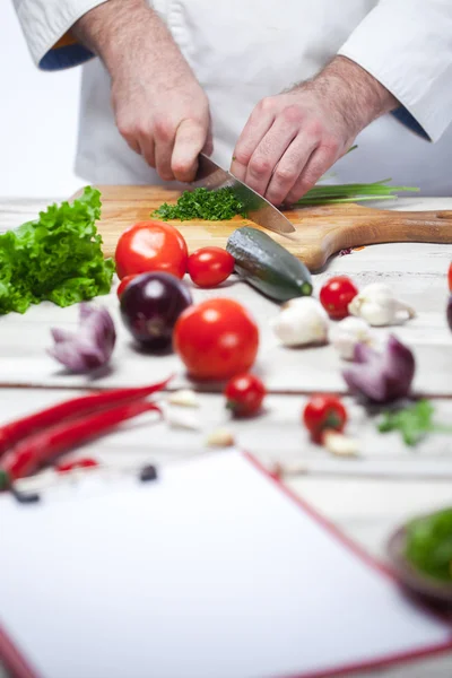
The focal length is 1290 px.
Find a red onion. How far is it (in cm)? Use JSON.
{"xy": [381, 372], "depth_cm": 96.3}
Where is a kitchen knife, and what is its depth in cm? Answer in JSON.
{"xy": [243, 194], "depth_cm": 143.7}
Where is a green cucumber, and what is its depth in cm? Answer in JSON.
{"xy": [268, 264], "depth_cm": 120.1}
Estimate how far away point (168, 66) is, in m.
1.565
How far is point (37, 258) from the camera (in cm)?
119.2
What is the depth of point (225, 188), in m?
1.469
